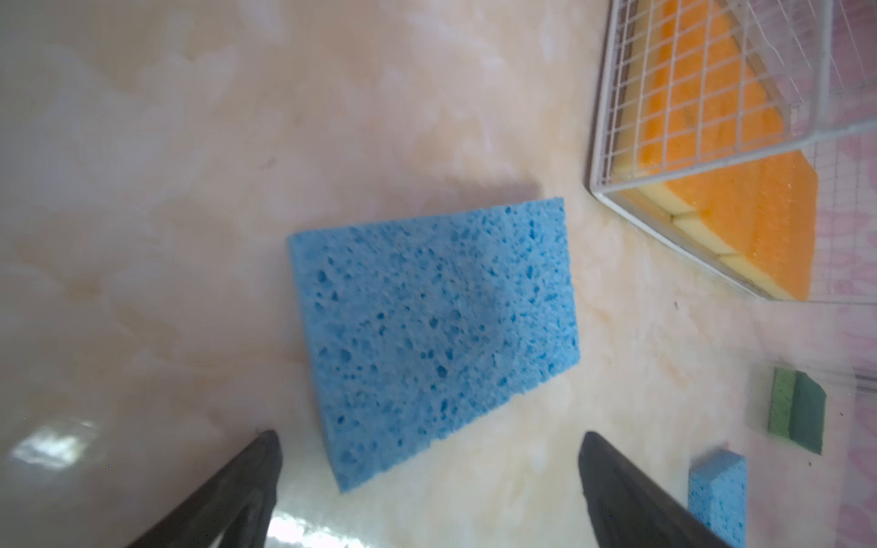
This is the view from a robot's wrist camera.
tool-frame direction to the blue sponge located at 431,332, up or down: Up.
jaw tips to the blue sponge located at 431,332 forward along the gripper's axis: 27 mm.
